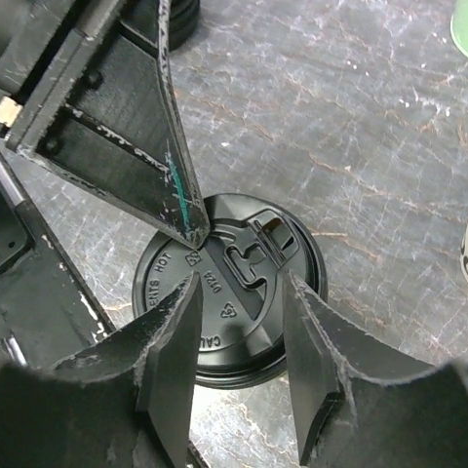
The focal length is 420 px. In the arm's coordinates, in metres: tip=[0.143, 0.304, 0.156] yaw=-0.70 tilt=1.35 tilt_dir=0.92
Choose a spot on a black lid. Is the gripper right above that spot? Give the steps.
Black lid: at (260, 244)
Going straight down, the gripper lands at: (258, 307)
Offset right in the image ≈ 0.003 m
Offset up in the image ≈ 0.027 m
Image right, in the arm's axes = (cos(yaw), sin(yaw)) = (cos(-0.70), sin(-0.70)) = (0.765, -0.644)
Image up, in the arm's axes = (-sin(yaw), cos(yaw)) = (0.644, 0.765)
Move = offset right · image right + offset up · image up = 0.003 · (0.765, -0.644) + 0.027 · (0.644, 0.765) = (0.020, 0.019) m
New position = tip + move = (0.143, 0.304) + (0.020, 0.019) = (0.163, 0.323) m
Length of the move = √(0.020² + 0.019²) = 0.028 m
Lined up (within 0.02 m)? 0.028 ≥ 0.02, so no
